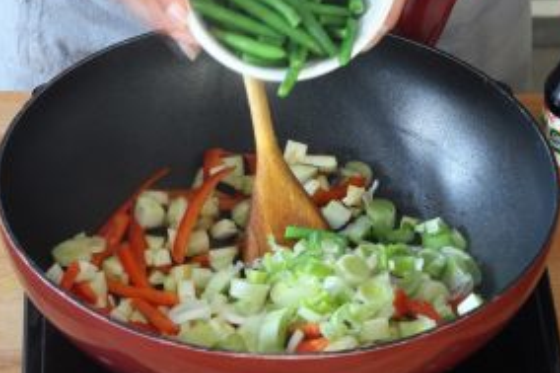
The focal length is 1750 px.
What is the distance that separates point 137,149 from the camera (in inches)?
59.9

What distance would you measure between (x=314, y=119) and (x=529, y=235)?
265 mm

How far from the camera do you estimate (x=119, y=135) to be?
4.94 feet

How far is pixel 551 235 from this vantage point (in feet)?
4.20

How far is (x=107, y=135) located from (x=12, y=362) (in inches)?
8.3

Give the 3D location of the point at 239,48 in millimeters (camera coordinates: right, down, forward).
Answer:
(-30, -101, 1285)

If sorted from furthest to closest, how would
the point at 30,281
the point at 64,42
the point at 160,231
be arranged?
the point at 64,42, the point at 160,231, the point at 30,281

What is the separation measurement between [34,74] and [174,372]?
705 mm

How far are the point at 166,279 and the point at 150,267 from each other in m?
0.02

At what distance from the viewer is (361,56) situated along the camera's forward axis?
152 centimetres

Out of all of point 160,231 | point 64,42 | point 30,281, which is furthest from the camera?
point 64,42

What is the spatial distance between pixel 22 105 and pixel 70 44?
29 cm

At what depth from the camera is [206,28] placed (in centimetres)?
128

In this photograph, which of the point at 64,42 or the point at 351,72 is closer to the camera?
the point at 351,72

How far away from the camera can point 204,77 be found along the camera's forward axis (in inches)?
60.5

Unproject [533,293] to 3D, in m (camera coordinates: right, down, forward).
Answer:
(0.20, 0.09, 1.41)

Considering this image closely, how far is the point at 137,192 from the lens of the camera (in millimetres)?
1518

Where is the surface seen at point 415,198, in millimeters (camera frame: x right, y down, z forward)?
(117, 10, 1519)

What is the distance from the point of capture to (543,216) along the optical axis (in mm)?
1364

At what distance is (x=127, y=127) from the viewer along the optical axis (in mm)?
1511

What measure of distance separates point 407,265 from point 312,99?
0.23 m

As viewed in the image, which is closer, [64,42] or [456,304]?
[456,304]

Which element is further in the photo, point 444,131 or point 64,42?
point 64,42
